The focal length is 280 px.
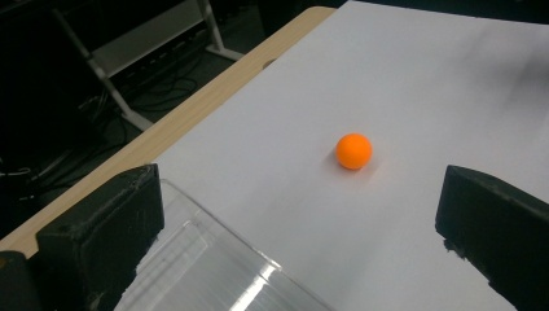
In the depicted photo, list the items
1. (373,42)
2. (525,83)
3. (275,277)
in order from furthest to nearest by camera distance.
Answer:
(373,42) > (525,83) > (275,277)

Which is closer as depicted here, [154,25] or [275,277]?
[275,277]

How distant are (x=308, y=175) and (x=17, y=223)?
1293 mm

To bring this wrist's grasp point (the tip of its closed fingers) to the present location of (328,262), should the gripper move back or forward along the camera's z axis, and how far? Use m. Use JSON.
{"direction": "forward", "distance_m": 0.157}

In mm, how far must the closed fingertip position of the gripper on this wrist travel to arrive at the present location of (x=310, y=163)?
241

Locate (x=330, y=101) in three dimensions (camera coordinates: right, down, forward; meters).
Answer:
(0.084, -0.080, 0.419)

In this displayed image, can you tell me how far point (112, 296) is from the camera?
62 mm

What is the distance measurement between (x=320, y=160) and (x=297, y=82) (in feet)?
0.562

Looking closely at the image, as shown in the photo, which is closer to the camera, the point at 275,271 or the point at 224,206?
the point at 275,271

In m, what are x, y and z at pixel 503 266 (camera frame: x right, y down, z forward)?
(0.055, 0.027, 0.067)

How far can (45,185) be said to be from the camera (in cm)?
142.8

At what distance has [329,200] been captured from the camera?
31.4 centimetres

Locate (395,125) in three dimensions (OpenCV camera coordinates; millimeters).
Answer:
(159, -40, 368)

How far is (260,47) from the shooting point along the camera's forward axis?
60.5cm

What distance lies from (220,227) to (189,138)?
0.167m

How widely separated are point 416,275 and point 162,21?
1.876 meters

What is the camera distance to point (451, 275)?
24.5cm

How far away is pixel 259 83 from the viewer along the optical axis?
1.587 ft

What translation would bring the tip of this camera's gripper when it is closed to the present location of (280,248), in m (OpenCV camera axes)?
(-0.004, 0.088, 0.176)

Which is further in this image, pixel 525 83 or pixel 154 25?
pixel 154 25

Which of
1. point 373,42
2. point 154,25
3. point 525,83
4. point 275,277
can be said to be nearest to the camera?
point 275,277

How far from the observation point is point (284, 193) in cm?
33.1

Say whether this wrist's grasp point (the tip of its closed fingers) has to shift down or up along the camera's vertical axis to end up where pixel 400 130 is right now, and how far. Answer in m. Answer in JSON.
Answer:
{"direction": "up", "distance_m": 0.040}

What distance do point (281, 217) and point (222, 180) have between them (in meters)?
0.097

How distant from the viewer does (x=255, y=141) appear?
1.295 ft

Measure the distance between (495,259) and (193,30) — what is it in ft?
8.000

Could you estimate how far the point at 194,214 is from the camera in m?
0.335
